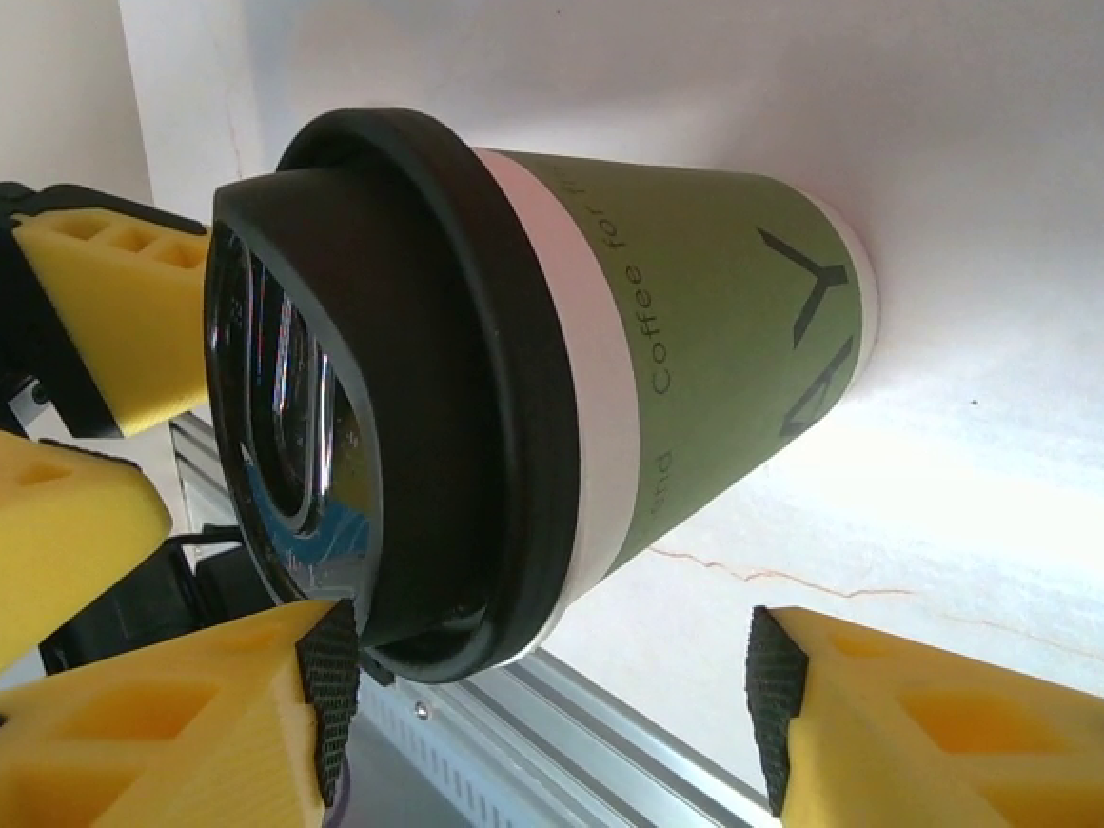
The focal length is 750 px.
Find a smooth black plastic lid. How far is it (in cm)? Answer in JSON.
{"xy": [383, 242], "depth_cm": 9.1}
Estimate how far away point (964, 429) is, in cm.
15.9
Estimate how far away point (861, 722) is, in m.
0.065
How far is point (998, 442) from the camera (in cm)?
15.5
